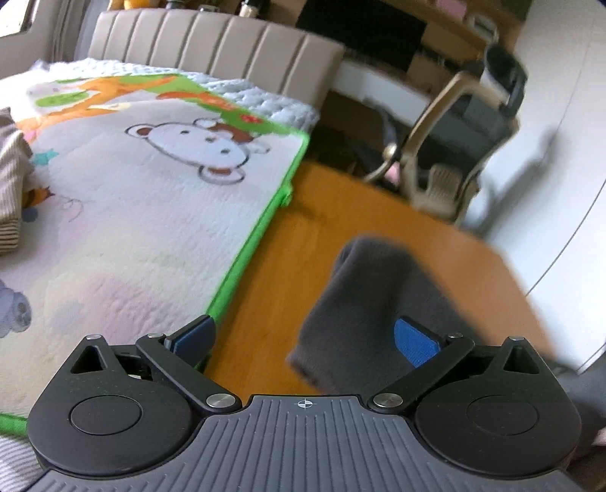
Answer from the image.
1. In terms of distance from the camera, does the spot at (245, 270) exceed the spot at (528, 190)? Return a boolean.
false
2. Farther one, the spot at (300, 287) or the spot at (288, 92)?
I think the spot at (288, 92).
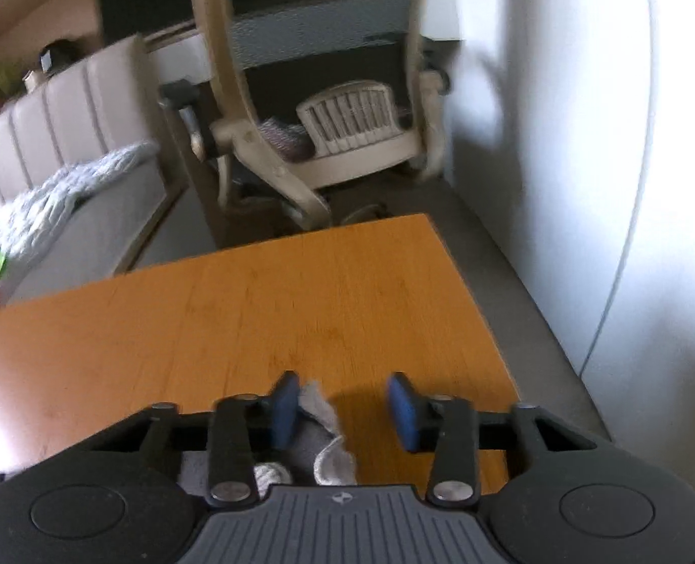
3. In terms of distance from the camera, does the spot at (19, 329) exceed the spot at (490, 487)? Return a boolean.
true
4. Farther one, the spot at (563, 338) or the spot at (50, 353)?
I think the spot at (563, 338).
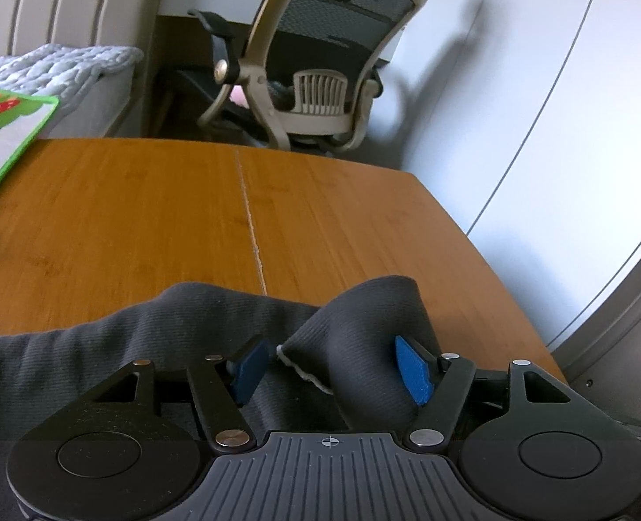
5. In terms of distance from the camera, does the spot at (66, 175) exceed the spot at (426, 453)? Return a boolean.
true
6. Farther one, the spot at (464, 126) or the spot at (530, 246)?
I think the spot at (464, 126).
